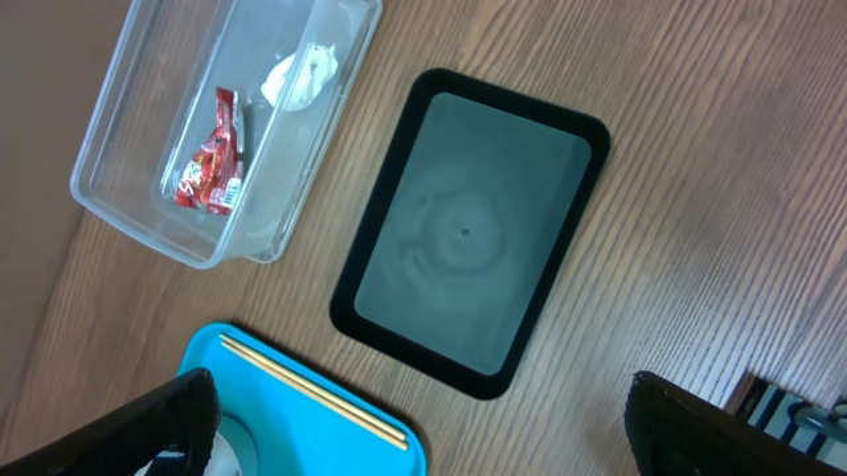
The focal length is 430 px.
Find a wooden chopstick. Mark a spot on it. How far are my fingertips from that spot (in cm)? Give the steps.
Where the fingertips would meet: pixel (418, 394), depth ≈ 9.5 cm
Wooden chopstick: pixel (312, 390), depth ≈ 46.4 cm
Ahead = object depth - fingertip depth = 46.4 - 9.5 = 36.9 cm
Right of the fingertips ≈ -11.5 cm
Down from the fingertips ≈ 13.2 cm
Straight-line distance = sqrt(ahead^2 + right^2 + down^2) = sqrt(36.9^2 + (-11.5)^2 + 13.2^2) = 40.8 cm
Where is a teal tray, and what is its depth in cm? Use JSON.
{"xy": [310, 442], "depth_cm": 47.1}
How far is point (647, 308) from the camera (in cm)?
39.3
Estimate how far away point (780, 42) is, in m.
0.37
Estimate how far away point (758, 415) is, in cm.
36.2
